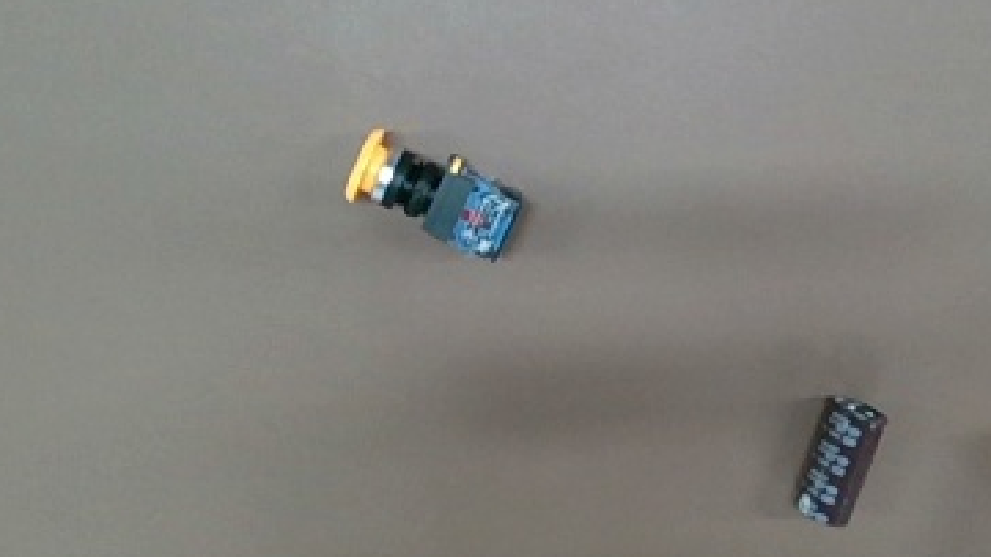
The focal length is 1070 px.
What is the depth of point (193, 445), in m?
0.554
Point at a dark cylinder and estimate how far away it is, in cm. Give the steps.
Pixel: (849, 432)
Endpoints: (819, 519), (858, 401)
Span in the image = sqrt((858 - 819)^2 + (519 - 401)^2) = 124 px
Real span ≈ 6.4 cm
Distance from the camera = focal length * real span / span in the image = 1070 * 6.4 / 124 = 55.2 cm
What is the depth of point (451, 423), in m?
0.556
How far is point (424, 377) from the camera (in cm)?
55.1
